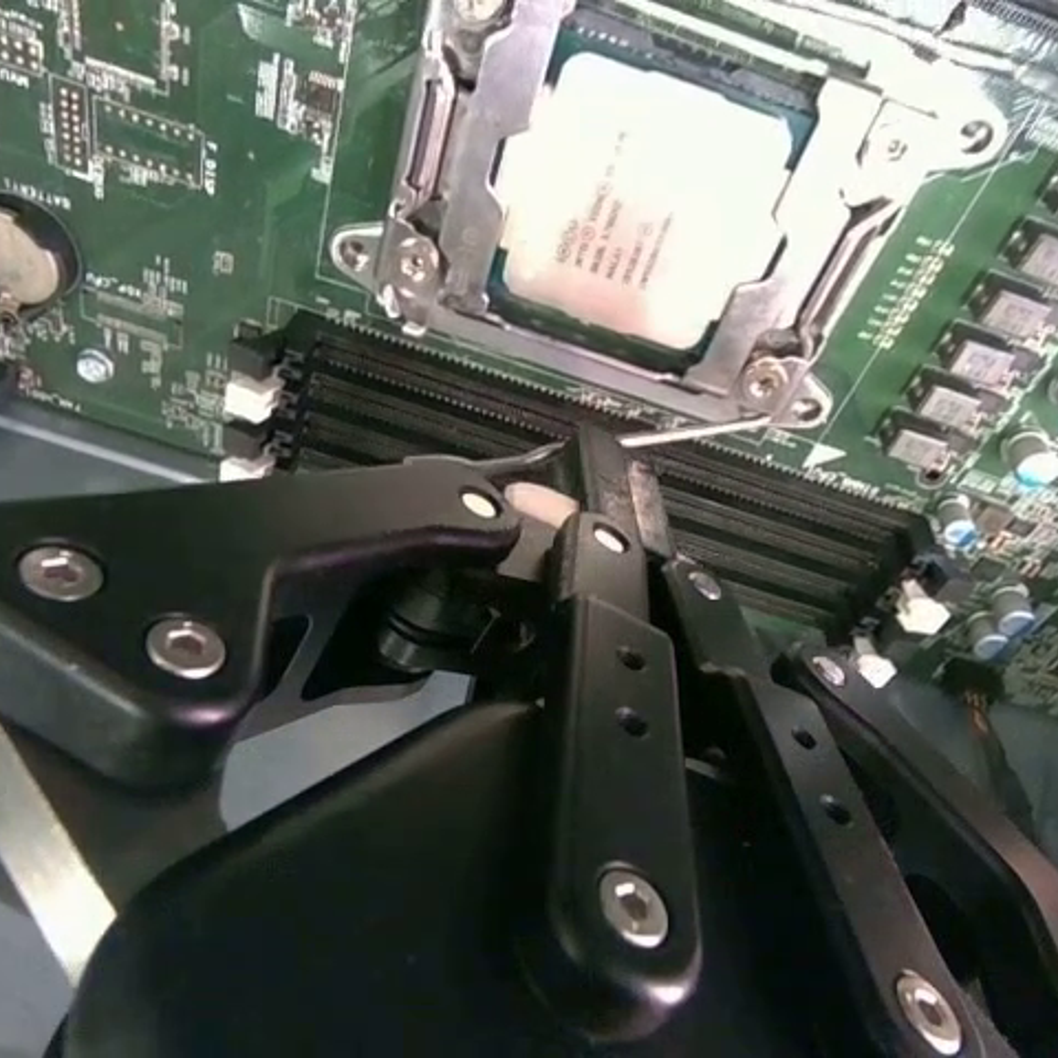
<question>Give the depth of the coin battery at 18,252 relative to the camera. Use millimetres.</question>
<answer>The coin battery at 18,252 sits about 171 mm away.</answer>
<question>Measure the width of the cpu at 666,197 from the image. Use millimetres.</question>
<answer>The cpu at 666,197: about 46 mm.</answer>
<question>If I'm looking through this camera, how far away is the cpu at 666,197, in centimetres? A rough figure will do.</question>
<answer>About 15 cm from the camera.</answer>
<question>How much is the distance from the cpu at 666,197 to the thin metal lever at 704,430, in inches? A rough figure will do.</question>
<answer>2 in</answer>
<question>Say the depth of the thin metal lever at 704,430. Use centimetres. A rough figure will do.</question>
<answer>Depth: 18 cm.</answer>
